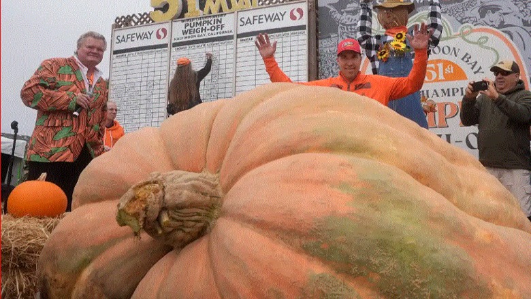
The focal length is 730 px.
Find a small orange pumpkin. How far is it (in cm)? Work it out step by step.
Position in the image: (37, 199)
Endpoints: (7, 200), (66, 198)
Size in pixels = sqrt((66 - 7)^2 + (200 - 198)^2) = 59 px
True size ≈ 31.1 cm
Depth = focal length * true size / size in pixels = 730 * 31.1 / 59 = 384.8 cm
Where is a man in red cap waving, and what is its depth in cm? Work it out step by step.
Position in the image: (352, 69)
Endpoints: (264, 62), (425, 72)
Size in pixels = sqrt((425 - 264)^2 + (72 - 62)^2) = 161 px
True size ≈ 98.5 cm
Depth = focal length * true size / size in pixels = 730 * 98.5 / 161 = 446.6 cm
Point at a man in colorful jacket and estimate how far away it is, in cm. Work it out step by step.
Position in the image: (58, 118)
Endpoints: (67, 210), (83, 34)
Size in pixels = sqrt((83 - 67)^2 + (210 - 34)^2) = 177 px
True size ≈ 109.4 cm
Depth = focal length * true size / size in pixels = 730 * 109.4 / 177 = 451.2 cm
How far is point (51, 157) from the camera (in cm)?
444.5
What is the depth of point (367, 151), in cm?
250.9
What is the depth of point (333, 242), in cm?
237.6
